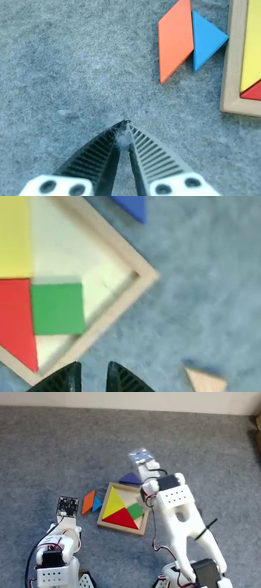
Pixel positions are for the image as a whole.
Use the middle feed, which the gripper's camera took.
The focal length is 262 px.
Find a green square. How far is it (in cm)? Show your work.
Location: (57, 309)
Edge pixels: (31, 309), (83, 306)
Apparent size = √((83 - 31)² + (309 - 306)²) = 52 px
Physical size ≈ 3.5 cm
Depth = focal length · physical size / apparent size = 262 · 3.5 / 52 = 17.6 cm
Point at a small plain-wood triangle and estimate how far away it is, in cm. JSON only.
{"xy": [206, 388], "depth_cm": 19.6}
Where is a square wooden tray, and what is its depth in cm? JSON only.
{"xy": [145, 276], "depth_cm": 17.7}
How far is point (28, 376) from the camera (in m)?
0.191
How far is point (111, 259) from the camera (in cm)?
18.0
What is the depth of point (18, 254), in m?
0.171
